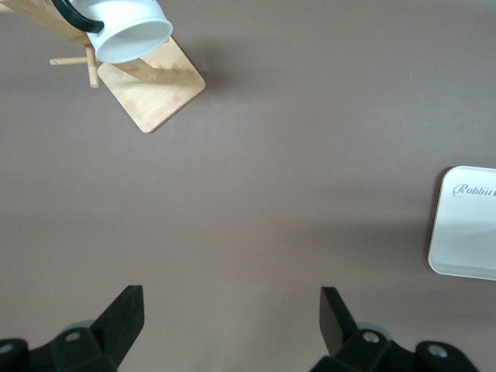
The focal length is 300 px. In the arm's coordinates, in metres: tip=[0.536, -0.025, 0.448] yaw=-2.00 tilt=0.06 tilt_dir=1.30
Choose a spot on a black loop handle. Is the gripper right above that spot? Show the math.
Black loop handle: at (87, 25)
Where the gripper would land: (258, 198)
Error right in the picture ≈ -0.146 m
Error up in the picture ≈ 0.207 m
Picture right, in the arm's axes = (cos(yaw), sin(yaw)) = (cos(-2.00), sin(-2.00)) = (-0.416, -0.909)
Picture up, in the arm's axes = (-sin(yaw), cos(yaw)) = (0.909, -0.416)
Move = error right × picture right + error up × picture up = -0.146 × (-0.416, -0.909) + 0.207 × (0.909, -0.416) = (0.249, 0.047) m
Target = tip + move = (0.536, -0.025) + (0.249, 0.047) = (0.785, 0.022) m
Length of the move = √(0.249² + 0.047²) = 0.253 m
Lined up (within 0.02 m)? 0.253 ≥ 0.02, so no
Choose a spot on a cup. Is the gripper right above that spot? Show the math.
Cup: at (125, 29)
Where the gripper would land: (258, 198)
Error right in the picture ≈ -0.123 m
Error up in the picture ≈ 0.214 m
Picture right, in the arm's axes = (cos(yaw), sin(yaw)) = (cos(-2.00), sin(-2.00)) = (-0.416, -0.909)
Picture up, in the arm's axes = (-sin(yaw), cos(yaw)) = (0.909, -0.416)
Move = error right × picture right + error up × picture up = -0.123 × (-0.416, -0.909) + 0.214 × (0.909, -0.416) = (0.246, 0.023) m
Target = tip + move = (0.536, -0.025) + (0.246, 0.023) = (0.782, -0.002) m
Length of the move = √(0.246² + 0.023²) = 0.247 m
Lined up (within 0.02 m)? 0.247 ≥ 0.02, so no
